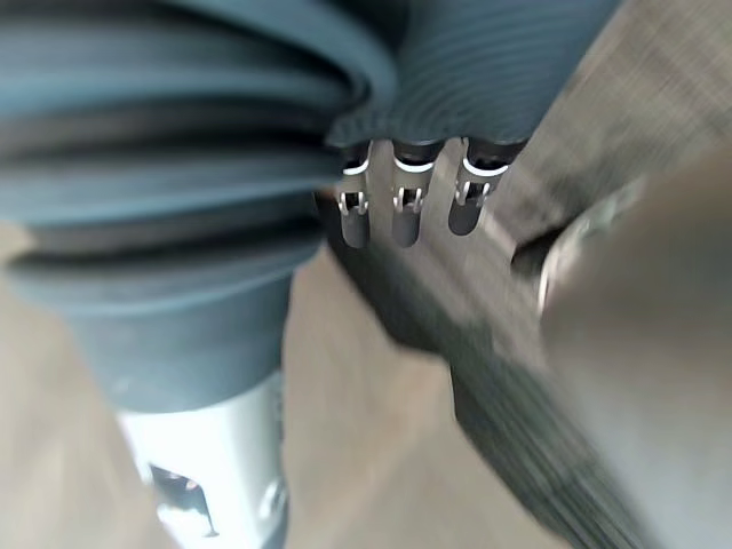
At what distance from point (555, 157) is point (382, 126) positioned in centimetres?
68.3

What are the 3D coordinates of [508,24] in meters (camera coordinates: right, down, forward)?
(0.027, -0.047, 0.061)

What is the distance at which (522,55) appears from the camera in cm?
6.8

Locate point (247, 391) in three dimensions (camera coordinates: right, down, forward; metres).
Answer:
(-0.025, 0.023, 0.078)

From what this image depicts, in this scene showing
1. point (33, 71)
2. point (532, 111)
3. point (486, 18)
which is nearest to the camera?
point (33, 71)

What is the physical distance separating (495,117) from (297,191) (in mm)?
55

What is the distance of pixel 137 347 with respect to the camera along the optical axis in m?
0.064

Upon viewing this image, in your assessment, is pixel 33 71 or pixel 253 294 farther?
pixel 253 294

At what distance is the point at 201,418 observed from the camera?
0.074m

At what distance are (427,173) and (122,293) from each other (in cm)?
12.1

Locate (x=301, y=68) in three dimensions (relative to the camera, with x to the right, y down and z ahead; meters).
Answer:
(-0.008, -0.033, 0.052)

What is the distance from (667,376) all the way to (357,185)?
0.181m

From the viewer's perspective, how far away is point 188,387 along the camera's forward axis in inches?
2.75

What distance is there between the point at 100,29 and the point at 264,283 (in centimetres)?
4.2

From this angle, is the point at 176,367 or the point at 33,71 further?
the point at 176,367

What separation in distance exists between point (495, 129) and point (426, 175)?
2.20 inches

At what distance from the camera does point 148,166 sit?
48 mm

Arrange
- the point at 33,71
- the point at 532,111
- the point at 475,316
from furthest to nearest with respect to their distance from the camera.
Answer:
1. the point at 475,316
2. the point at 532,111
3. the point at 33,71

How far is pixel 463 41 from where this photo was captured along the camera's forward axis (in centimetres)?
6.4

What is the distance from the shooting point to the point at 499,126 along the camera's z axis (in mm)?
89

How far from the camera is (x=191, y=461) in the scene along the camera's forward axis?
7.8 centimetres

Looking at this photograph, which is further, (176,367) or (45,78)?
(176,367)

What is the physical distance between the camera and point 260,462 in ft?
0.280
